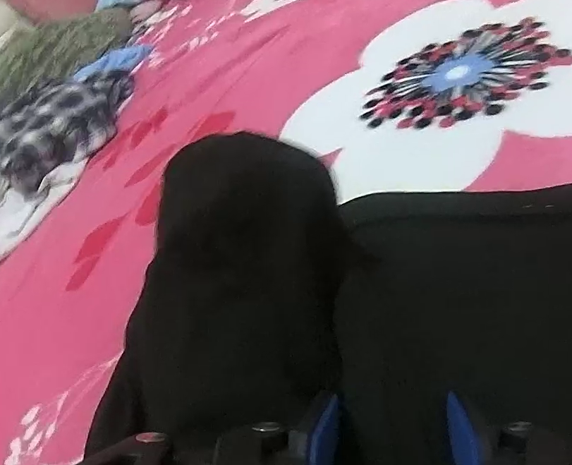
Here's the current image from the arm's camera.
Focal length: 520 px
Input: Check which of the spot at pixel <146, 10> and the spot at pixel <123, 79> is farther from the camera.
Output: The spot at pixel <146, 10> is more distant.
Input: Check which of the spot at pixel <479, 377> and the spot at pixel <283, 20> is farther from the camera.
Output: The spot at pixel <283, 20> is more distant.
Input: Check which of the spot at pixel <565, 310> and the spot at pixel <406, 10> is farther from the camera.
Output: The spot at pixel <406, 10> is more distant.
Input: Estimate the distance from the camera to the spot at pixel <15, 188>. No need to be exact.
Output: The depth is 603 mm.
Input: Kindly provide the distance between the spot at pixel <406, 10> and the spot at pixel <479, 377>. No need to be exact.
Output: It's about 368 mm.
